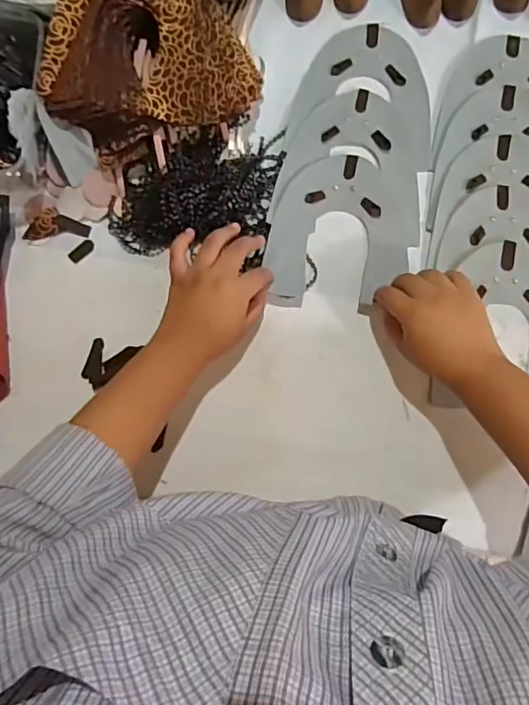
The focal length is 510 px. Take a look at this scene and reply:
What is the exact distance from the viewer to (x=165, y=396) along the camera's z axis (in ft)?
1.390

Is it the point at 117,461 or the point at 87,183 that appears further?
the point at 87,183

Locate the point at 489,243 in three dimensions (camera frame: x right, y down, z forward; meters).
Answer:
(0.226, -0.110, 0.499)

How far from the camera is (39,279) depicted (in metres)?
0.521

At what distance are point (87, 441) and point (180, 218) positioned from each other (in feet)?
0.762

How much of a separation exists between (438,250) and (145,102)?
0.316 m

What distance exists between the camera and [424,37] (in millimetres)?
537

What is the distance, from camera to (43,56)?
1.521 feet

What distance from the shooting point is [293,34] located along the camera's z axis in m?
0.545

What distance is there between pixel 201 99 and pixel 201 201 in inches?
3.62

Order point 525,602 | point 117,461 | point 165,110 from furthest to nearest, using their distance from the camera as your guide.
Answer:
point 165,110
point 117,461
point 525,602

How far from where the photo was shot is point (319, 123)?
1.715ft

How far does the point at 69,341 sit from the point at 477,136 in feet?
1.529

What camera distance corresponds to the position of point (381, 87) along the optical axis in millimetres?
529

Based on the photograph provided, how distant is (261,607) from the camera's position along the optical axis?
0.645ft

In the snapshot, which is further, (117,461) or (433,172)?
(433,172)

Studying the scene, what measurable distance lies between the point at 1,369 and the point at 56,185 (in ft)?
0.647

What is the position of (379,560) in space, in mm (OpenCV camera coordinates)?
(61, 110, 275)

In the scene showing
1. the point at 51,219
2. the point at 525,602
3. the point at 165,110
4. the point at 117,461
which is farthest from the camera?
the point at 51,219

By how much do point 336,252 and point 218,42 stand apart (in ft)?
0.735

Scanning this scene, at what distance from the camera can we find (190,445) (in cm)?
49.1

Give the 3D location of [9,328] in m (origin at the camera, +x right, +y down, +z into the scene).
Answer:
(-0.250, -0.025, 0.512)

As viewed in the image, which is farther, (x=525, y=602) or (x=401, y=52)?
(x=401, y=52)
